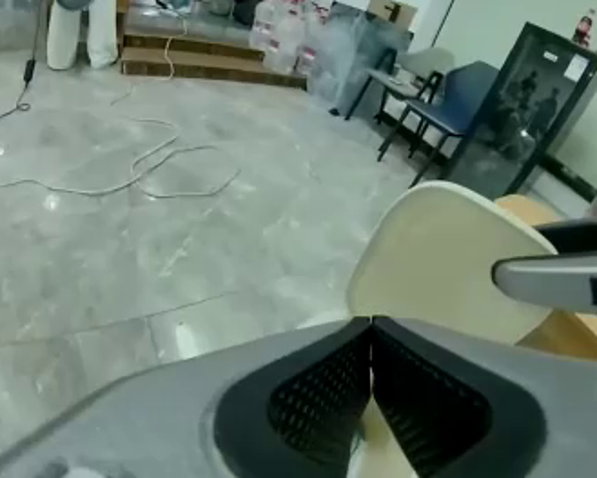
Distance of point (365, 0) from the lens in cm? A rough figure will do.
191 cm
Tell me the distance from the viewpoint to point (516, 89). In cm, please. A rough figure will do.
82 cm
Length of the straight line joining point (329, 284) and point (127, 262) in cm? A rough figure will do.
60 cm
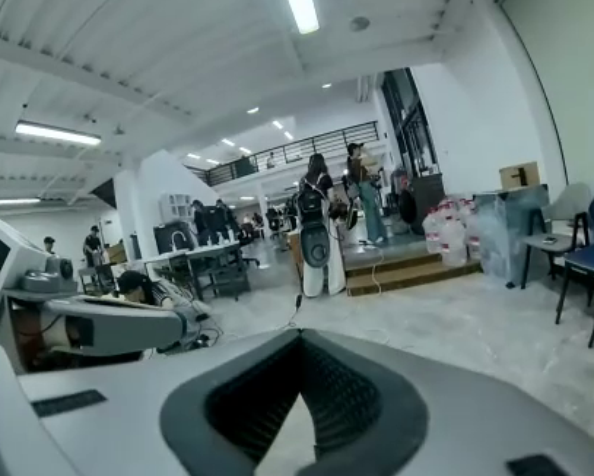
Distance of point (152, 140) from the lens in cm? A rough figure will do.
320 cm
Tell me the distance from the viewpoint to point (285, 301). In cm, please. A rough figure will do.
255 cm
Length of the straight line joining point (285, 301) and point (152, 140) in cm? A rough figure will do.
342 cm
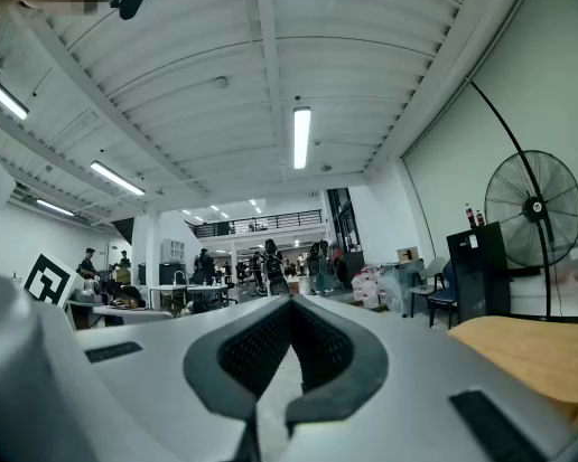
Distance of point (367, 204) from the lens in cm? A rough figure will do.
386 cm
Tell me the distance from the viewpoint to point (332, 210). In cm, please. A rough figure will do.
555 cm
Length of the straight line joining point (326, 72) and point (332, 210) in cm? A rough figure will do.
448 cm
